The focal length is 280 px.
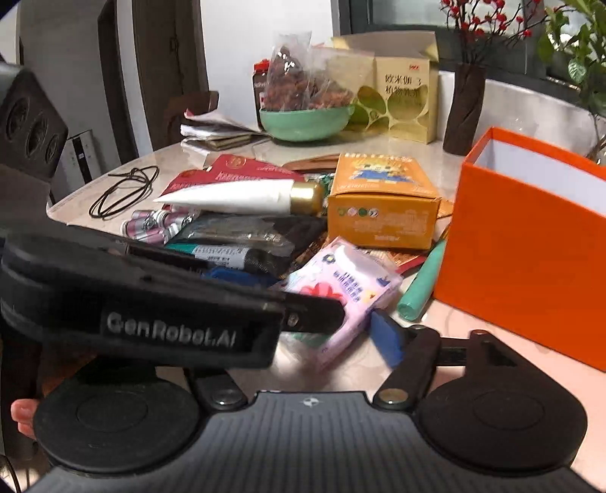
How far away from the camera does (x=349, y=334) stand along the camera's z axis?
145 millimetres

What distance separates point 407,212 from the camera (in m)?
0.19

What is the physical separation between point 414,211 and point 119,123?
10.222ft

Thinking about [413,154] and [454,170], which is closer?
[454,170]

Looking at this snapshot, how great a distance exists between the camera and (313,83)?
422 mm

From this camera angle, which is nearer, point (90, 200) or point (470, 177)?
point (470, 177)

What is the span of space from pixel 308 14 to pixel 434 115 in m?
0.42

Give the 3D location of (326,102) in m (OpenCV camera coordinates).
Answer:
(0.027, -0.242, 0.440)

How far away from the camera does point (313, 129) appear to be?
46.4cm

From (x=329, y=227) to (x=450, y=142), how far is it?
36.2cm

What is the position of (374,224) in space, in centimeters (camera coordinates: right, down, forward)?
(4.5, -1.5, 19.7)

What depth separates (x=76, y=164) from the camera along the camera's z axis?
1888 mm

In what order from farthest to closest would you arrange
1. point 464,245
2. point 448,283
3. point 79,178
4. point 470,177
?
point 79,178 → point 448,283 → point 464,245 → point 470,177

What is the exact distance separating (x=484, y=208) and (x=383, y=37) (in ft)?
1.62

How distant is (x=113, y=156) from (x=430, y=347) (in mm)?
3323

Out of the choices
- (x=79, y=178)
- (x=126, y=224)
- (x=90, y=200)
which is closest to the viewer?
(x=126, y=224)

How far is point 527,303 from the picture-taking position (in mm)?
128

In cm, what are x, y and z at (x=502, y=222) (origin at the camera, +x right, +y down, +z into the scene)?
(9.8, -1.2, 12.1)

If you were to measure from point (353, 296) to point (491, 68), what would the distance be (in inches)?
21.52

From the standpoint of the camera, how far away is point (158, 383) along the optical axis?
56 millimetres

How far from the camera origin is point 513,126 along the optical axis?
392mm

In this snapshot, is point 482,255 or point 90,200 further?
point 90,200

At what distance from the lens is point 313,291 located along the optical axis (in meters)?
0.16
